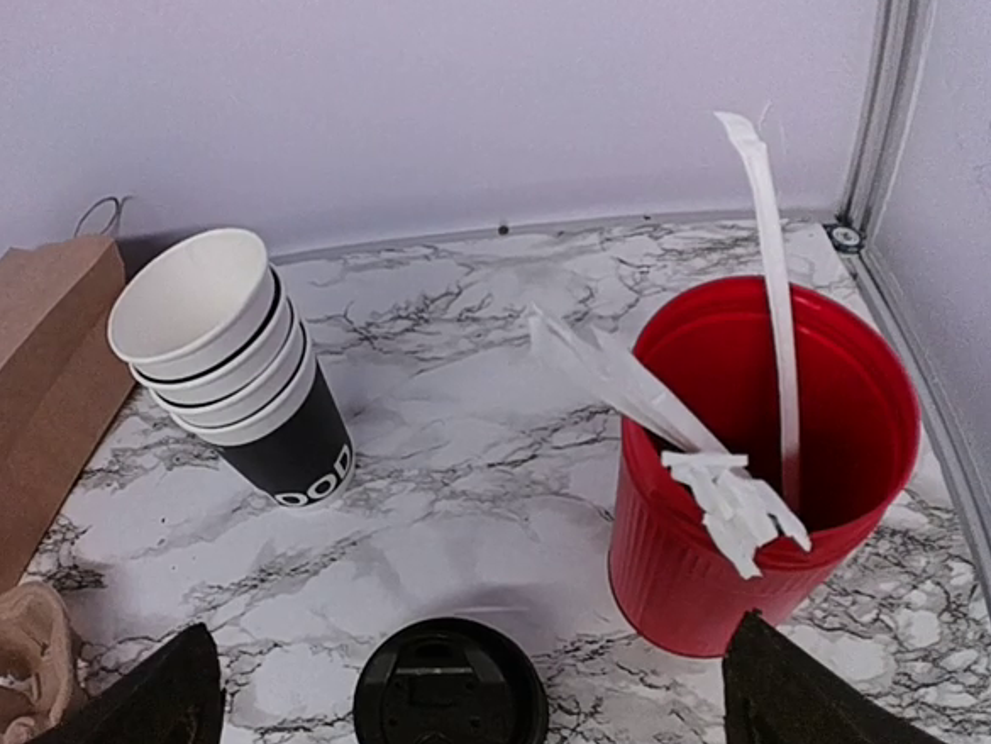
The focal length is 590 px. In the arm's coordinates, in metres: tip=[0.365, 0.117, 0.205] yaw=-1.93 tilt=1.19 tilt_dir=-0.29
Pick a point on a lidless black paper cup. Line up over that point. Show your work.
Lidless black paper cup: at (290, 449)
Spot straight below the gripper: (537, 742)
Gap right in the image ≈ -0.113 m
Gap up in the image ≈ 0.140 m
Image right, in the arm's axes = (cos(yaw), sin(yaw)) = (cos(-1.93), sin(-1.93)) = (-0.352, -0.936)
Image up, in the arm's axes = (-sin(yaw), cos(yaw)) = (0.936, -0.352)
Move = gap right × image right + gap up × image up = -0.113 × (-0.352, -0.936) + 0.140 × (0.936, -0.352) = (0.171, 0.056) m
New position = tip + move = (0.365, 0.117) + (0.171, 0.056) = (0.536, 0.173) m
Length of the move = √(0.171² + 0.056²) = 0.180 m
Lined up before the move (within 0.02 m)? 0.180 ≥ 0.02, so no
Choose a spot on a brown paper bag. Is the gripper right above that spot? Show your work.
Brown paper bag: at (34, 387)
Spot straight below the gripper: (537, 742)
Gap right in the image ≈ -0.345 m
Gap up in the image ≈ 0.205 m
Image right, in the arm's axes = (cos(yaw), sin(yaw)) = (cos(-1.93), sin(-1.93)) = (-0.352, -0.936)
Image up, in the arm's axes = (-sin(yaw), cos(yaw)) = (0.936, -0.352)
Move = gap right × image right + gap up × image up = -0.345 × (-0.352, -0.936) + 0.205 × (0.936, -0.352) = (0.313, 0.251) m
New position = tip + move = (0.365, 0.117) + (0.313, 0.251) = (0.678, 0.368) m
Length of the move = √(0.313² + 0.251²) = 0.401 m
Lined up (within 0.02 m)? 0.401 ≥ 0.02, so no
